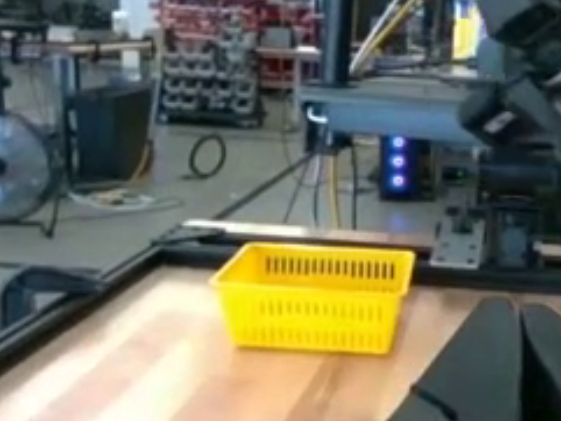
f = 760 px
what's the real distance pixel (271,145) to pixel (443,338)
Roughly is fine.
364 centimetres
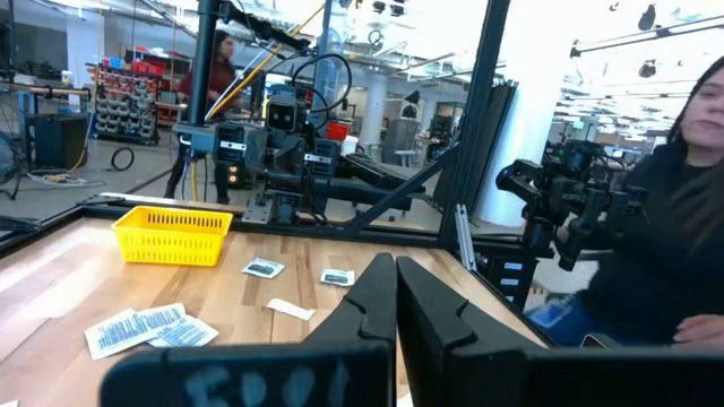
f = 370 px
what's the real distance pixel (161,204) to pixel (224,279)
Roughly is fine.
30 centimetres
